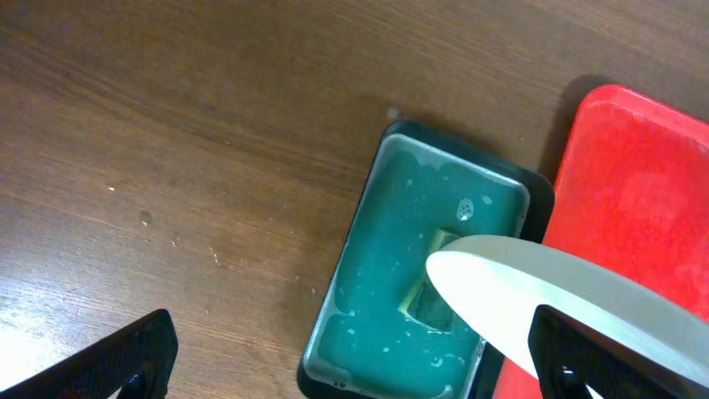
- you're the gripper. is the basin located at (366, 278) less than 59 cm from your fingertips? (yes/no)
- Yes
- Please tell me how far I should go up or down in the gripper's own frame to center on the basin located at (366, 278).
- 15.7 cm down
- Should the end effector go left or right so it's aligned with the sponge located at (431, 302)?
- Right
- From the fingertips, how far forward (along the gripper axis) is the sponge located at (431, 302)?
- Roughly 21.2 cm
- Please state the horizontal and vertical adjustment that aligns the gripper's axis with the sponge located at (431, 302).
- 7.7 cm right, 18.1 cm down
